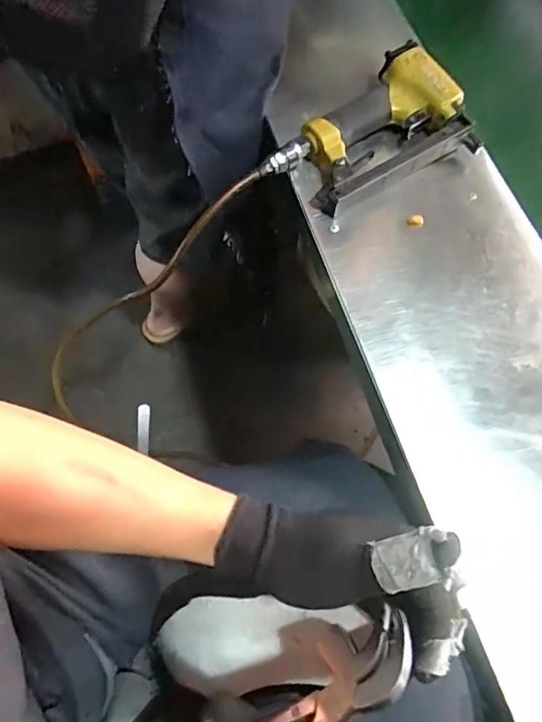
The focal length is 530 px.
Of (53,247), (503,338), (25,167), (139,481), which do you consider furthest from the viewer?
(53,247)

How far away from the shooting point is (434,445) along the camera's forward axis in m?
0.461

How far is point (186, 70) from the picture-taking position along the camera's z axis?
600mm

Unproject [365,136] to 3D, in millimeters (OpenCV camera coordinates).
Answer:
(104, -247, 579)

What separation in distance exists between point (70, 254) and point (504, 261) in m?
1.323

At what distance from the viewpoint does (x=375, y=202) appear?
0.561 metres

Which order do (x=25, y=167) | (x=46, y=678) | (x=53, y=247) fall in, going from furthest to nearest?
(x=53, y=247) > (x=25, y=167) > (x=46, y=678)

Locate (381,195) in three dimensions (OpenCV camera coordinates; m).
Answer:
(0.117, -0.177, 0.561)

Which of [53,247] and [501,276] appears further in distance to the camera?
[53,247]

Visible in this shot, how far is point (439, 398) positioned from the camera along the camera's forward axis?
47.0 centimetres

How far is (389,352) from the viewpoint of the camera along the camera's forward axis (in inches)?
19.17

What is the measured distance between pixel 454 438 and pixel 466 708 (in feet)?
0.667

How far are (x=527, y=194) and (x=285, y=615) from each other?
135.2cm

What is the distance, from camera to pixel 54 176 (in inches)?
53.98

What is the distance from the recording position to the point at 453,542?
0.838 feet

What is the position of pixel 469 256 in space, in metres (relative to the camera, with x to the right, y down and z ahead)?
(0.202, -0.106, 0.536)

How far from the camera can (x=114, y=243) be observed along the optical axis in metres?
1.497

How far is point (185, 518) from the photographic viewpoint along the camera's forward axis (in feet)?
1.006

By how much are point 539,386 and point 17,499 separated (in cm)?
42.9

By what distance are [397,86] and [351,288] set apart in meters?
0.241

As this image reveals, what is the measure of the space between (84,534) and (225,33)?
1.697 feet

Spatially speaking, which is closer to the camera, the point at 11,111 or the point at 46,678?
the point at 46,678
